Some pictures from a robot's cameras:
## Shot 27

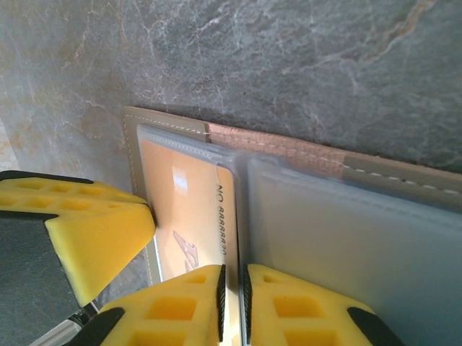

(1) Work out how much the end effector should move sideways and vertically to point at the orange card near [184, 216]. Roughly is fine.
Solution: 2 centimeters left and 1 centimeter up.
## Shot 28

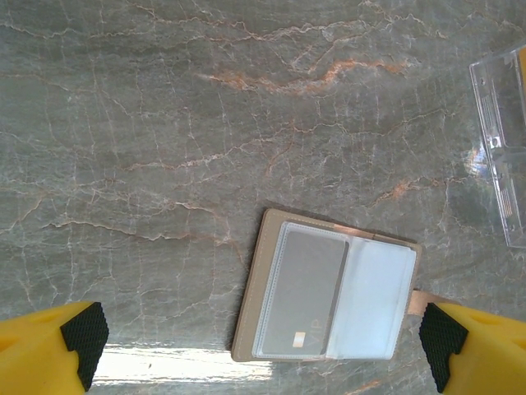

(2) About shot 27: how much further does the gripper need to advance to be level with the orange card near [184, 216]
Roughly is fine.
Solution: About 2 centimeters, forward only.
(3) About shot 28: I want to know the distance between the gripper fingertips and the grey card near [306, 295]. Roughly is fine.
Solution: 14 centimeters from the fingertips.
